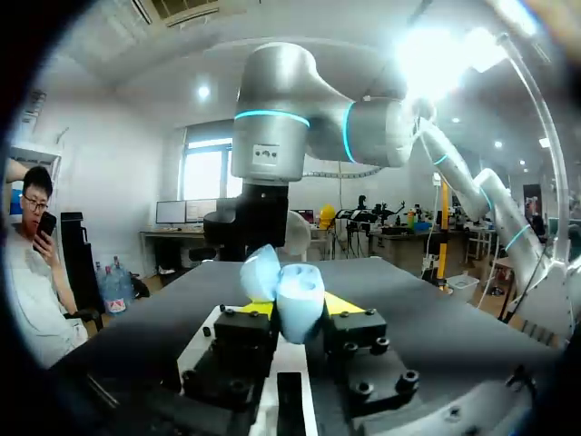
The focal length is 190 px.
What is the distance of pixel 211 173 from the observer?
277.6 cm

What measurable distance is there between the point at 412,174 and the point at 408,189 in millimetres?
279

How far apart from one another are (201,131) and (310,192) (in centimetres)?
215.8

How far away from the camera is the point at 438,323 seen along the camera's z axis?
0.22 meters

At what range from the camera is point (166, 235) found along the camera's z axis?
191.2 cm

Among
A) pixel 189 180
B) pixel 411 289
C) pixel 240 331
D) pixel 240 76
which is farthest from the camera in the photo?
pixel 189 180

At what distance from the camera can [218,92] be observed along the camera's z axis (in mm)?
1982

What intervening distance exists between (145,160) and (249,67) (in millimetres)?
2961

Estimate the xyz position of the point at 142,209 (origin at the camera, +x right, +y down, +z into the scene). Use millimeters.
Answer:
(-2232, -182, 2038)

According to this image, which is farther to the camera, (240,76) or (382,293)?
(240,76)

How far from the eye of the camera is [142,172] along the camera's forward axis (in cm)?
198.8

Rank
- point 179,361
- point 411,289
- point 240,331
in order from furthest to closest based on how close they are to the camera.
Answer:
point 411,289, point 179,361, point 240,331

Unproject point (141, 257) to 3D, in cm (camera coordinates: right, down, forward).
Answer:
(-222.6, 49.8, 198.1)

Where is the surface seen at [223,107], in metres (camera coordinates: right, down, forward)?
(-1.129, -1.720, 2.337)

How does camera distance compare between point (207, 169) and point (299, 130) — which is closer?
point (299, 130)

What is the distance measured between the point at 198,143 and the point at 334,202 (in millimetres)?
2465

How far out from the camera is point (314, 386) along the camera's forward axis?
0.14 meters

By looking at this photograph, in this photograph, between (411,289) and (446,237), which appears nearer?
(411,289)

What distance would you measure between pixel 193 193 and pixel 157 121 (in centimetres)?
143.1

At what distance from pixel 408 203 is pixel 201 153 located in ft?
11.58

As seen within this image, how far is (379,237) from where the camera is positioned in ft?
5.29

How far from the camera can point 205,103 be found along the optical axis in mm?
2135

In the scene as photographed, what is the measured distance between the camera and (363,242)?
7.069 ft
